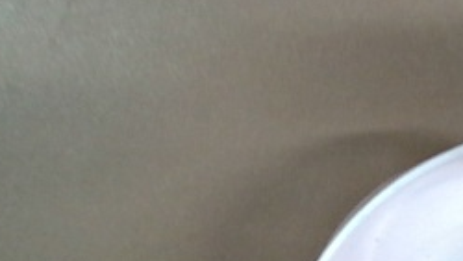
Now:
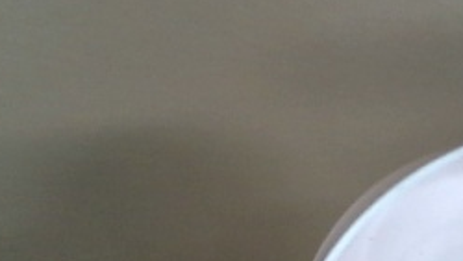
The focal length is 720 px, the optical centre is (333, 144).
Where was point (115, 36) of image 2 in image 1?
out of view
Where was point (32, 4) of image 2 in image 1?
out of view
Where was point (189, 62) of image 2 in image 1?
out of view
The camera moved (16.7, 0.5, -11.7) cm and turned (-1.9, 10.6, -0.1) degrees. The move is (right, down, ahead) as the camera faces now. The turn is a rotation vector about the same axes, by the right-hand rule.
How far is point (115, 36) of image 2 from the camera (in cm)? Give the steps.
Same point in image 1: out of view, so can't triangulate
Depth: about 31.7 cm
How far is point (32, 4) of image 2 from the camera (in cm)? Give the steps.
Same point in image 1: out of view, so can't triangulate
Depth: about 30.9 cm
